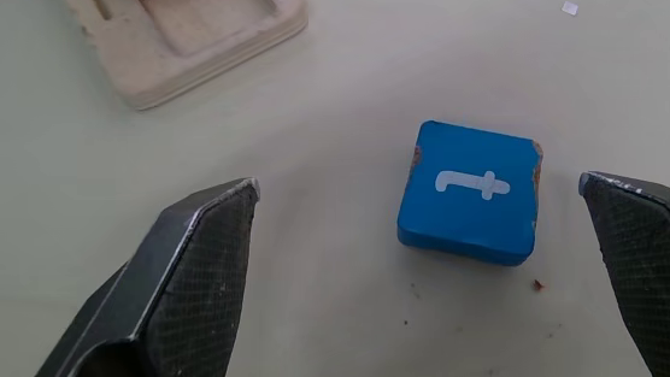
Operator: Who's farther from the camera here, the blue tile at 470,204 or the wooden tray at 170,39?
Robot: the wooden tray
